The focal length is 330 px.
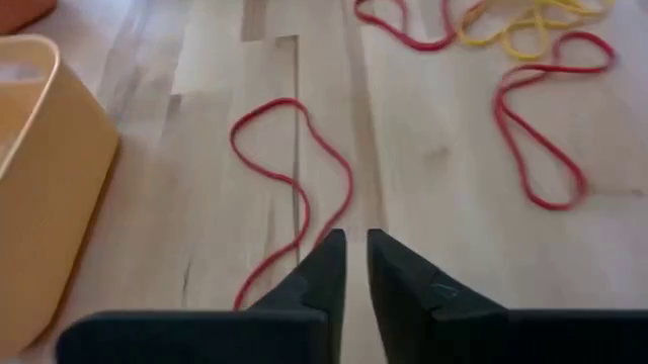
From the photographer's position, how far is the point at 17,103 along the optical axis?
19.6 centimetres

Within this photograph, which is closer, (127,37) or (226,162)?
(226,162)

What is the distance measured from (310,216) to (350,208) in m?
0.021

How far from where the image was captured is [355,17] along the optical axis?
0.770 ft

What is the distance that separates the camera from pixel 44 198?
143mm

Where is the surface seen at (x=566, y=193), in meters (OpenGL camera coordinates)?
(0.116, -0.004, -0.157)

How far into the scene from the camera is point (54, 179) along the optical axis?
148 millimetres

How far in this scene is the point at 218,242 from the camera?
6.52 inches

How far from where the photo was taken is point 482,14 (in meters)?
0.221

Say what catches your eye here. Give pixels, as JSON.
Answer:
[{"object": "red band", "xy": [300, 187]}]

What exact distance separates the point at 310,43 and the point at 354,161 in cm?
10.1

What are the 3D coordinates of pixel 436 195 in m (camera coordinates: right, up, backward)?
(0.055, -0.005, -0.164)

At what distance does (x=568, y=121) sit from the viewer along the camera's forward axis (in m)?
0.175

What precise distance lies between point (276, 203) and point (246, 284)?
0.043 meters

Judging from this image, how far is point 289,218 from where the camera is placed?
167mm

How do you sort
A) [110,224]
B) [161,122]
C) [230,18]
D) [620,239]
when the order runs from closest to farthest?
[620,239]
[110,224]
[161,122]
[230,18]

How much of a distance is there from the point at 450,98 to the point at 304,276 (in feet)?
0.521

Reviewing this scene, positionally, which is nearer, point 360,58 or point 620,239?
point 620,239
